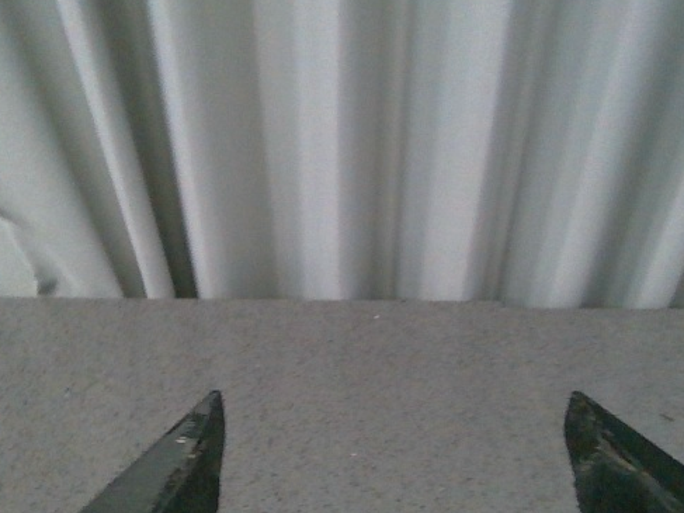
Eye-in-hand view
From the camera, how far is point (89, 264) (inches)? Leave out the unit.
23.2
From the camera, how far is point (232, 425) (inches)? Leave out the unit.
17.7
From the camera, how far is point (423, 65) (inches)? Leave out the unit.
20.3
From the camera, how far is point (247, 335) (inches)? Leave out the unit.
21.7
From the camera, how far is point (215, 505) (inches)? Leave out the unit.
3.6
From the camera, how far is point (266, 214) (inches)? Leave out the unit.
24.0
